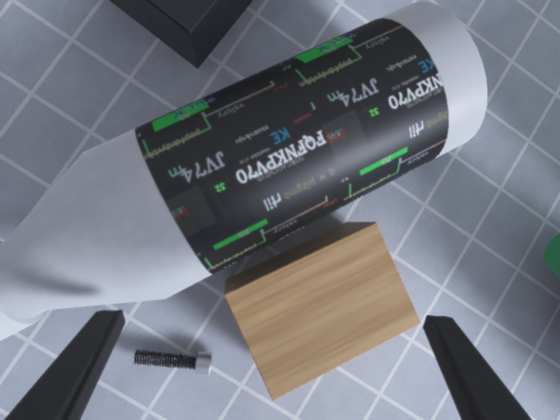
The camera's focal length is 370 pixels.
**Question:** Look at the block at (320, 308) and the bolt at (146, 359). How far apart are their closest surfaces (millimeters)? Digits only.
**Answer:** 17

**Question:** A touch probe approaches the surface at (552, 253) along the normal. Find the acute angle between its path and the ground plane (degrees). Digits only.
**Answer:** 0

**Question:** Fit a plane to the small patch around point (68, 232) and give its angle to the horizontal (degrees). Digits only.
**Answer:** 24

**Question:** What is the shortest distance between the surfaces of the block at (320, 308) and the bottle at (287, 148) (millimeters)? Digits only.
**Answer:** 7

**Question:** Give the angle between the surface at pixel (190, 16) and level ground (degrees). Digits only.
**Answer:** 0

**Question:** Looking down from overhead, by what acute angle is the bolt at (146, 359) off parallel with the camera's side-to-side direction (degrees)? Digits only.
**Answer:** 8

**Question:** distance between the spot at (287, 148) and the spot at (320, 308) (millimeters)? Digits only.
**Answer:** 57

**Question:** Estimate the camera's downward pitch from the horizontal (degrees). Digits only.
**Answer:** 83

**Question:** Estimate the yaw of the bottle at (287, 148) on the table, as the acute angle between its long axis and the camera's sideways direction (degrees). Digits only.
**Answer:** 27

